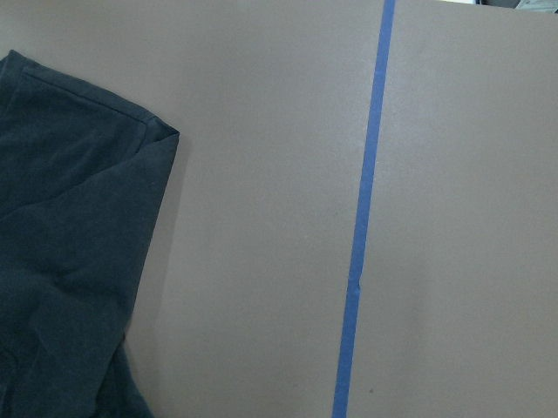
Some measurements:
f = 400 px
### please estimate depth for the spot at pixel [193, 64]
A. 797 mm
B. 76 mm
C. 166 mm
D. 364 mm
D.

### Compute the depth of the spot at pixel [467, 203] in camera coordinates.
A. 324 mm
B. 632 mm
A.

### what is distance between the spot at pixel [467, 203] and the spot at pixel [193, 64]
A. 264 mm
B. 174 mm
A.

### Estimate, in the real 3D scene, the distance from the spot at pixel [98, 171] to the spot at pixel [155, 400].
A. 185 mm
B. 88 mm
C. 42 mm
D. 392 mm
A.

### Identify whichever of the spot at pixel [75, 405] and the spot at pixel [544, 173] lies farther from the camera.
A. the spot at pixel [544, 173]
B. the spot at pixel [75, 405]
A.

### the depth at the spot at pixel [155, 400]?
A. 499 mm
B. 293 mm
B.

